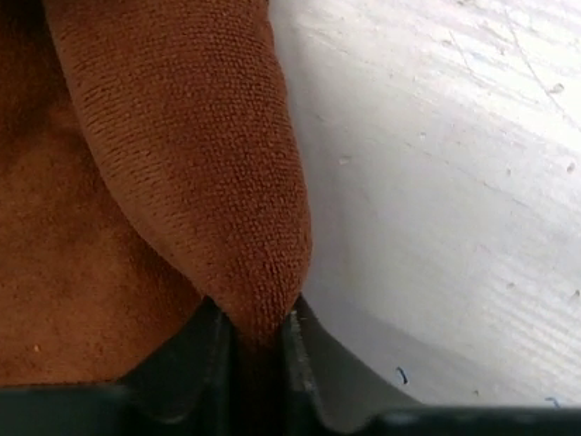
### camera to the spot at pixel (166,40) longer than camera to the spot at pixel (47,42)?
no

### camera to the spot at pixel (376,9) longer than camera to the spot at pixel (182,345)?
yes

### camera to the spot at pixel (495,305) longer than camera to the brown towel at (196,124)?
yes

### The brown towel at (196,124) from the spot at pixel (166,40), distance in centimeters? No need to be exact. Don't use digits.
two centimetres

### Estimate the distance that separates the spot at pixel (376,9) and the spot at pixel (553,155). [centimeters] No need to be exact. Don't use digits.
six centimetres

### What's the depth of the spot at pixel (508,125) in this frame in centimeters? No need to be exact. Don't use digits.
fourteen centimetres

### What's the camera's distance to the spot at pixel (553,155) in centimeters? No need to be exact. Don't use digits.
fourteen centimetres

